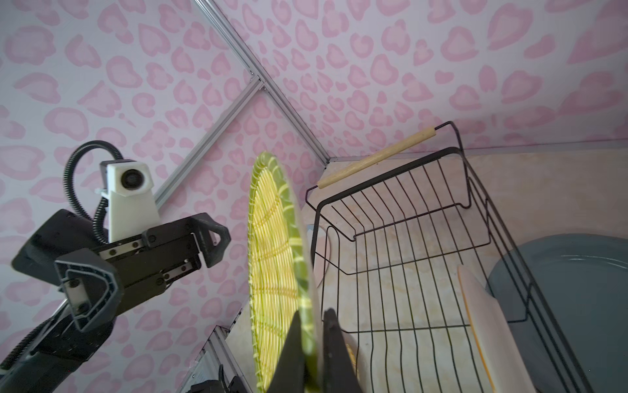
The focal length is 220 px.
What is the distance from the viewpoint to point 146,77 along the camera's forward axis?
591 mm

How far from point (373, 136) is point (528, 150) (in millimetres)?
381

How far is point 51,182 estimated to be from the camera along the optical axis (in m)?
0.51

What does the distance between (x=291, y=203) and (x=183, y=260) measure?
260 millimetres

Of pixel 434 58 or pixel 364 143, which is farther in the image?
pixel 364 143

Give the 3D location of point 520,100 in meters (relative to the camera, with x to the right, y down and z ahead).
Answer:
(0.405, -0.178, 0.426)

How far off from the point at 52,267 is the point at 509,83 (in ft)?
2.41

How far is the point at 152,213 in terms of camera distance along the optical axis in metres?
0.26

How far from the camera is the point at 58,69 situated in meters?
0.50

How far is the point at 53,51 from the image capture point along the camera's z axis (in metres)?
0.49

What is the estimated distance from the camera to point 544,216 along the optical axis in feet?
1.25

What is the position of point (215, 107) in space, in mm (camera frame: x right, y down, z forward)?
(-309, -268, 701)

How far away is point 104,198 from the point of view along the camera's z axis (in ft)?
0.86

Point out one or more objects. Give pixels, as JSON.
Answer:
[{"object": "grey-blue plate", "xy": [577, 289]}]

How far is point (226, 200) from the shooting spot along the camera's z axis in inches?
29.65

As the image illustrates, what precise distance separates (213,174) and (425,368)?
70.8cm

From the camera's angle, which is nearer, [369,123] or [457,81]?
[457,81]

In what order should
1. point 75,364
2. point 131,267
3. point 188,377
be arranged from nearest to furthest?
point 131,267, point 75,364, point 188,377
